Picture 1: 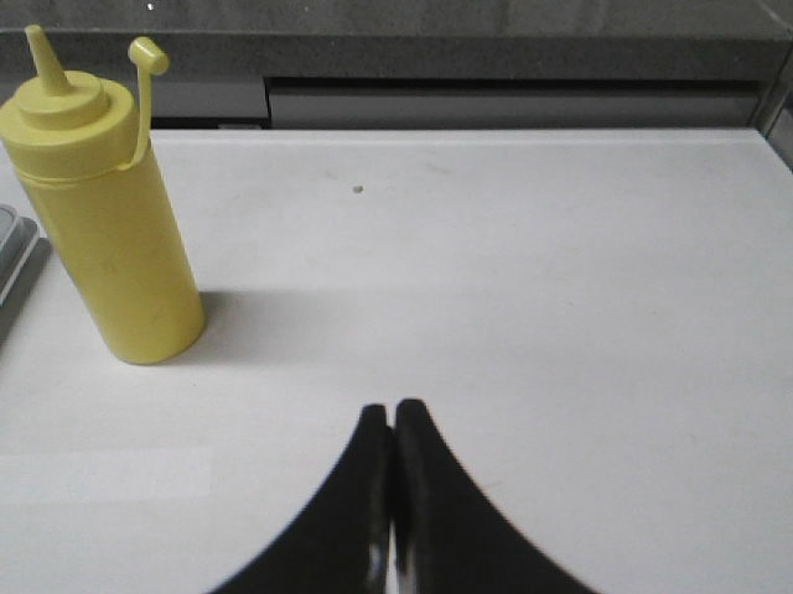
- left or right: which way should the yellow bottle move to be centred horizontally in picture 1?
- right
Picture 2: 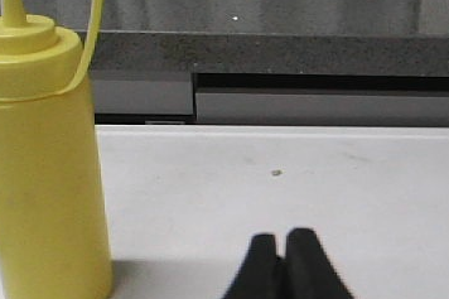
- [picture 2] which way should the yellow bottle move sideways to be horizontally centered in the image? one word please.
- right
